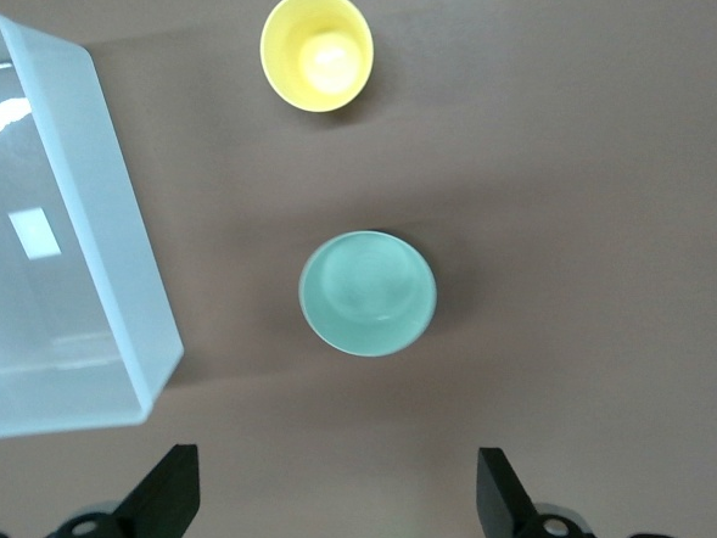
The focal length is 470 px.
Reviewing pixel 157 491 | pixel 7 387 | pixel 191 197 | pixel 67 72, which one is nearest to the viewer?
pixel 157 491

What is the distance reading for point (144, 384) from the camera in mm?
416

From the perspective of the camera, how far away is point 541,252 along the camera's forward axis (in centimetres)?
43.9

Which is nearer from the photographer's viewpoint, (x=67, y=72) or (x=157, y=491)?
(x=157, y=491)

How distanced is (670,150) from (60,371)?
0.637 m

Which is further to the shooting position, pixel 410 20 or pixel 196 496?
pixel 410 20

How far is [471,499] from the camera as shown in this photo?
54.2 cm

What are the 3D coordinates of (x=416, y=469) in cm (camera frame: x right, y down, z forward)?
(6.7, 23.0, 53.4)

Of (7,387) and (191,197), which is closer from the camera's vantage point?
(191,197)

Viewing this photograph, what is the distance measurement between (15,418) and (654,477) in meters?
0.668

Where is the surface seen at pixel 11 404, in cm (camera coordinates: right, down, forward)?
(-34.0, 13.4, 46.6)

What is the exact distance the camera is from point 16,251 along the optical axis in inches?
18.56

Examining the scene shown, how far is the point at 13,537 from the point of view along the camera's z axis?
617mm

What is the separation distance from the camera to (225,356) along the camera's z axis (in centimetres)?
50.1

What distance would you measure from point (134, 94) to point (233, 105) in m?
0.087

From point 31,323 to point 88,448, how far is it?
16.7 cm

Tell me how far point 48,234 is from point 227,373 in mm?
221

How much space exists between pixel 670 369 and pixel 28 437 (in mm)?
718

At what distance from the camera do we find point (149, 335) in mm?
439

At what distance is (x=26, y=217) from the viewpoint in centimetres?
45.8

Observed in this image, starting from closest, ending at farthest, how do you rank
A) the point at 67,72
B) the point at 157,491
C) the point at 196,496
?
1. the point at 157,491
2. the point at 196,496
3. the point at 67,72

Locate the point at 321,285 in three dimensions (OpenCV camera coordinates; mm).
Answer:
(-35, 16, 453)

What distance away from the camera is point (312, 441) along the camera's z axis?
531mm
